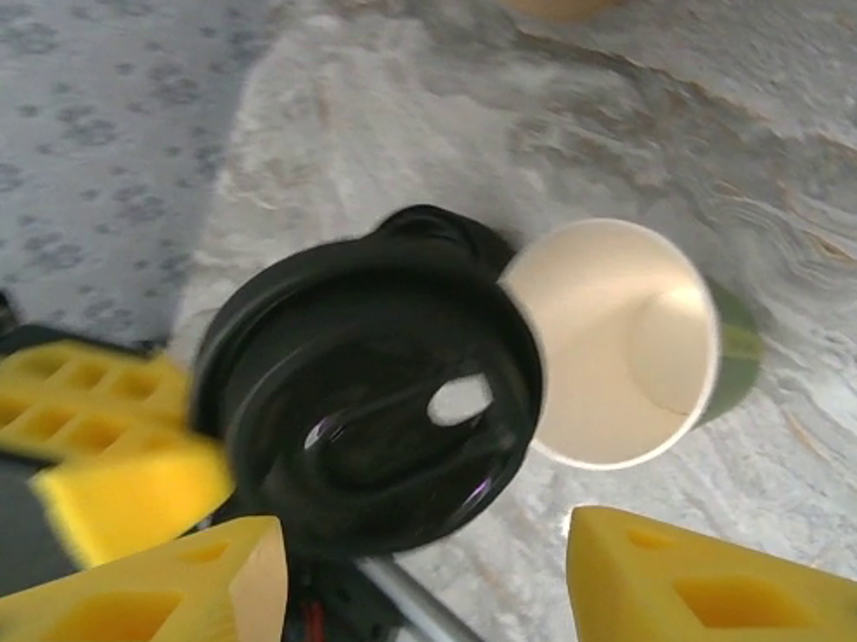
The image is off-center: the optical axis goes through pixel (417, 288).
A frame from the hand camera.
Estimate the offset from the camera to the lid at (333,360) in centimetres, expressed along x right, y down, z forward.
=> (-1.8, 1.5, 14.4)
